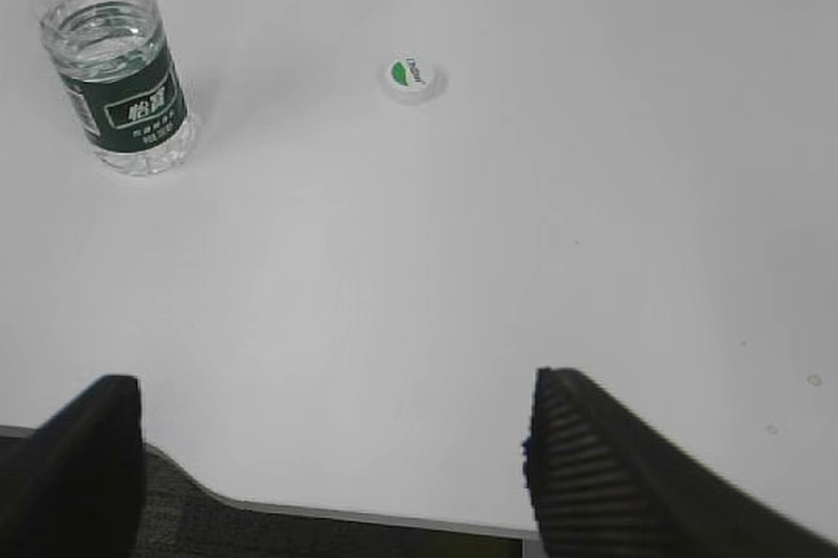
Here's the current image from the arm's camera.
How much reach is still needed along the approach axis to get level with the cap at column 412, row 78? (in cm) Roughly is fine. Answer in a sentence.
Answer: For the fingertips to be even with the cap at column 412, row 78, the arm must advance 37 cm.
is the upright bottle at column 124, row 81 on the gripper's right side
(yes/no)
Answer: No
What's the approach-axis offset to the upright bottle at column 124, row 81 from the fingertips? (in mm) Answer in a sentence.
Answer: The approach depth from the fingertips to the upright bottle at column 124, row 81 is about 287 mm.
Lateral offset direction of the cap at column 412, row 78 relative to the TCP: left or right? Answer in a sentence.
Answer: From the hand's current position, the cap at column 412, row 78 is to the right.
